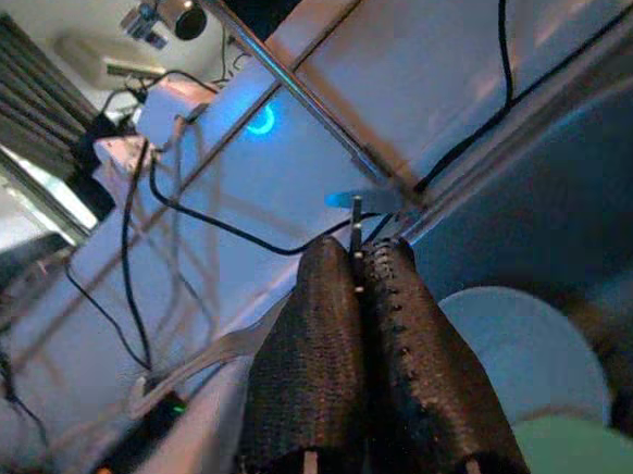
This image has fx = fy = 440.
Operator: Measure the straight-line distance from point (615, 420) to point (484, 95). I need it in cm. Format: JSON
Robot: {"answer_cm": 33}
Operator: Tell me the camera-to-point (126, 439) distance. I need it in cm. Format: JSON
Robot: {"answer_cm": 58}
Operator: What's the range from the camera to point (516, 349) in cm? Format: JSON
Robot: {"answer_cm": 38}
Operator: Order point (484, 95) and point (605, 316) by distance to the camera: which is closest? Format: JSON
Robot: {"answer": "point (605, 316)"}
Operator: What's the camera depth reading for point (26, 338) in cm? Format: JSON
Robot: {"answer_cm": 59}
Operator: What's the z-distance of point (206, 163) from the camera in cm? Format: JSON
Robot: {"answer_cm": 51}
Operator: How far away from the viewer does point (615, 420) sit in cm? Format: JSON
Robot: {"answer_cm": 33}
